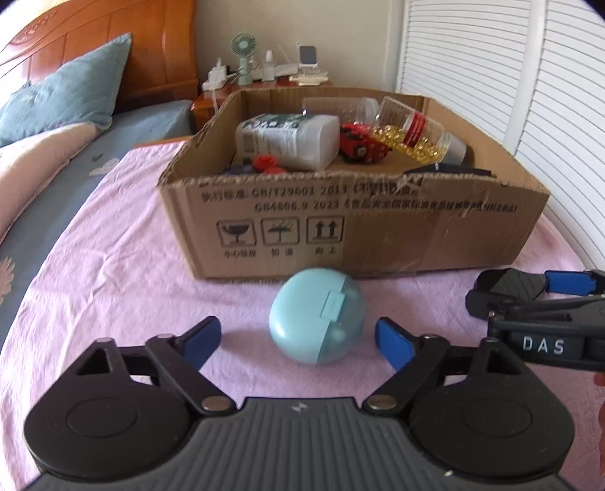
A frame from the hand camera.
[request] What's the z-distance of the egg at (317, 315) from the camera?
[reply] About 14.1 centimeters from the camera.
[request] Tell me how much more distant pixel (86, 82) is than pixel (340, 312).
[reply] Pixel (86, 82) is 45.1 centimeters farther back.
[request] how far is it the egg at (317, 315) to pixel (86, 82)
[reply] 103.1 centimeters
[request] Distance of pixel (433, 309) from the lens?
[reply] It's 16.6 centimeters away.
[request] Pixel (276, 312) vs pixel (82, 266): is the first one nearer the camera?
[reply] yes
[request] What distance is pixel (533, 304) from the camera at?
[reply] I'd estimate 10.0 centimeters.
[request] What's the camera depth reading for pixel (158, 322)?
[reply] 16.1 centimeters or so.
